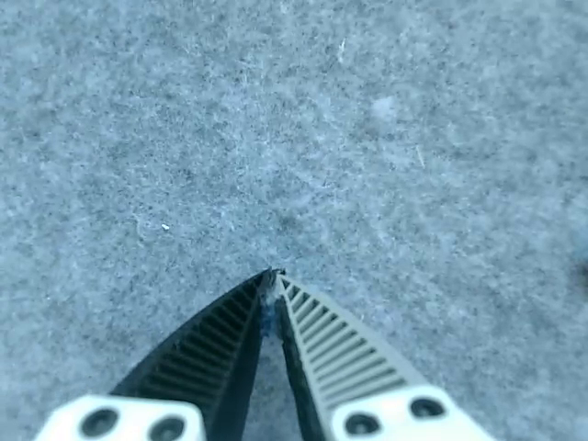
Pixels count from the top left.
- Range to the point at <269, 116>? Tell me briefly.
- 0.134 metres from the camera.
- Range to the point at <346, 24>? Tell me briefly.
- 0.131 metres from the camera.
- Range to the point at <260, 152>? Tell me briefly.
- 0.134 metres from the camera.
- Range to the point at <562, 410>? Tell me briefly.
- 0.117 metres from the camera.
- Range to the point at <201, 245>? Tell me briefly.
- 0.136 metres from the camera.
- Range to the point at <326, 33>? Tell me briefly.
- 0.132 metres from the camera.
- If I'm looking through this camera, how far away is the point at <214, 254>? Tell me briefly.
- Around 0.135 metres.
